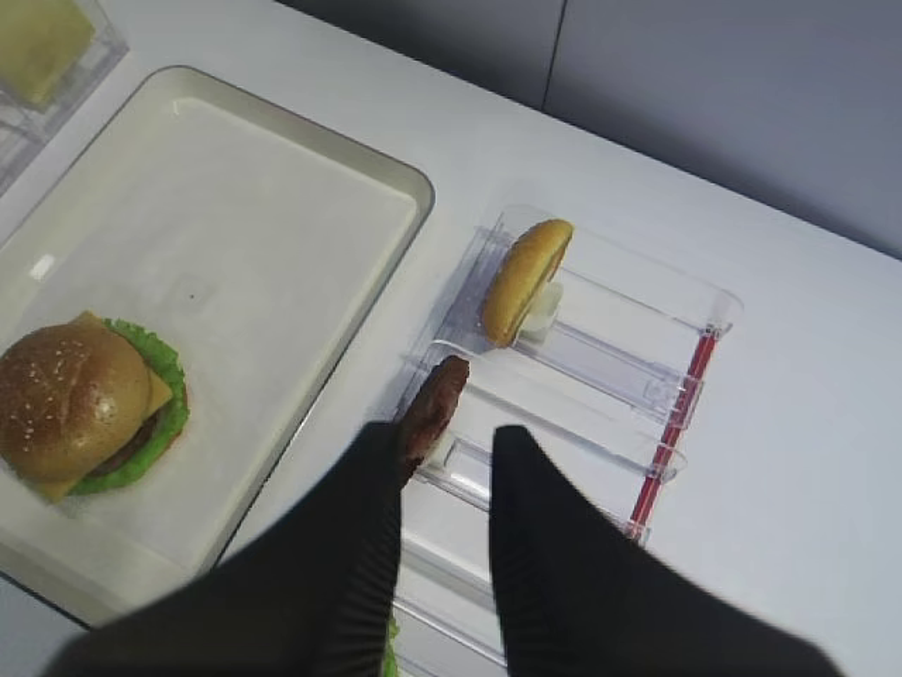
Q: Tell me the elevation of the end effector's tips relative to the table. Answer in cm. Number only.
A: 34.5
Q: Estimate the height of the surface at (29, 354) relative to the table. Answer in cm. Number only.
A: 8.0
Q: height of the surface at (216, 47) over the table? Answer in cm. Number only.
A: 0.0
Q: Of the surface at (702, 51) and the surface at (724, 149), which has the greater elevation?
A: surface at (702, 51)
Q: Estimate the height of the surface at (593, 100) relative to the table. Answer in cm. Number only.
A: 1.7
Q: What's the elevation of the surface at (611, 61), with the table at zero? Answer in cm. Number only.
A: 6.3
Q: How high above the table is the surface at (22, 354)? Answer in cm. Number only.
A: 7.8
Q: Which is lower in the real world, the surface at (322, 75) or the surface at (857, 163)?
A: surface at (322, 75)
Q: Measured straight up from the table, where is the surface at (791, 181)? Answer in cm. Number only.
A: 2.4
